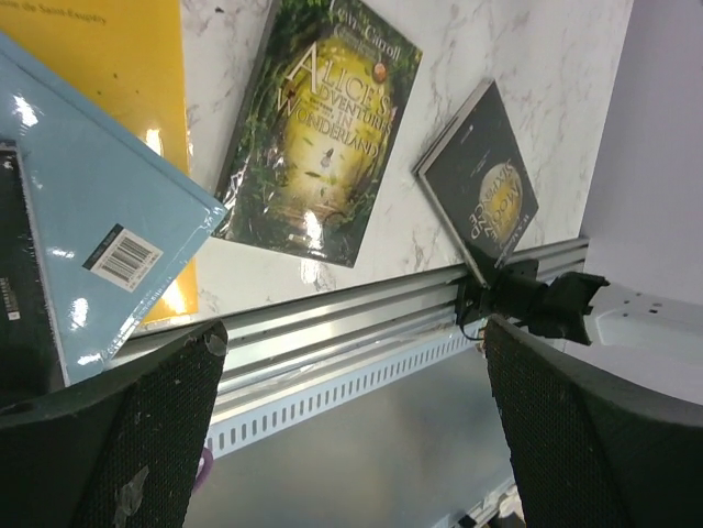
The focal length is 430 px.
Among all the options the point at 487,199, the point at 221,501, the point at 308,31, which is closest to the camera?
the point at 308,31

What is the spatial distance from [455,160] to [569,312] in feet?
0.769

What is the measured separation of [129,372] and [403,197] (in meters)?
0.395

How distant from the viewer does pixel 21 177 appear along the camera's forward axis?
20.8 centimetres

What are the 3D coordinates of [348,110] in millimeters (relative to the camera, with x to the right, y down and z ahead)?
(-8, -132, 367)

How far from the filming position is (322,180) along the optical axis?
0.371m

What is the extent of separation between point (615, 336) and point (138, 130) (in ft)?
1.697

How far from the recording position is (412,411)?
23.21 inches

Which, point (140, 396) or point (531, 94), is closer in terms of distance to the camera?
point (140, 396)

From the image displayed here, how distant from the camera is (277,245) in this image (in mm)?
360

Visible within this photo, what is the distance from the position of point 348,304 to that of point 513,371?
34.2cm

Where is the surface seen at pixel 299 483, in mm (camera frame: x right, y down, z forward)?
(-66, 246, 482)

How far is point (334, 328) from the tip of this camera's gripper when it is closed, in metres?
0.306

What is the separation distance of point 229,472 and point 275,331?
0.480ft

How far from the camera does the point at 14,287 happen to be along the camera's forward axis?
0.720 feet

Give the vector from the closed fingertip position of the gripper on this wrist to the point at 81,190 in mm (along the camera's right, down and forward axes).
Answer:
(-154, -60, 90)

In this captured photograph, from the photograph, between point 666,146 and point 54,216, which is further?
point 666,146

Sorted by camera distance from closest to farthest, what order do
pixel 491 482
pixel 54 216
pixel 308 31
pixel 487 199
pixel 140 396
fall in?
pixel 140 396
pixel 54 216
pixel 308 31
pixel 487 199
pixel 491 482

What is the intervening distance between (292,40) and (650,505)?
33.8cm

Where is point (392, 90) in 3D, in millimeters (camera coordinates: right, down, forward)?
(32, -159, 392)

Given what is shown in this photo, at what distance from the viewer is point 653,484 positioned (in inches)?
2.43

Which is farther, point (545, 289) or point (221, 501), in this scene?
point (545, 289)

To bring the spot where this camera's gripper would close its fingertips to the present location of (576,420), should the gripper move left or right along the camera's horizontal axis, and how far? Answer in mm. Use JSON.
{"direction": "right", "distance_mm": 44}

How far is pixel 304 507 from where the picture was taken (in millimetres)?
499

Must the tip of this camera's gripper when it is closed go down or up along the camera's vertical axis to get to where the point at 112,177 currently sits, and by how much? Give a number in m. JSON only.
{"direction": "up", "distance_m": 0.069}

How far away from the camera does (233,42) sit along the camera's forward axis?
12.03 inches

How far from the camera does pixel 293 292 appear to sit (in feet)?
1.328
